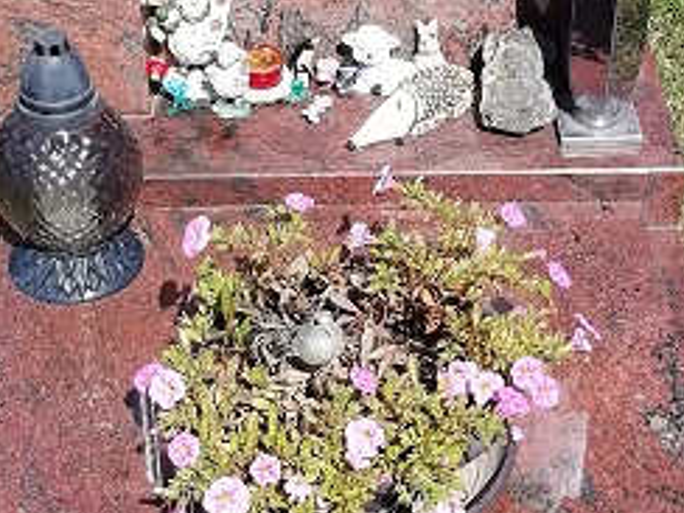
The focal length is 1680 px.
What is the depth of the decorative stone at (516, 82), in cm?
194.9
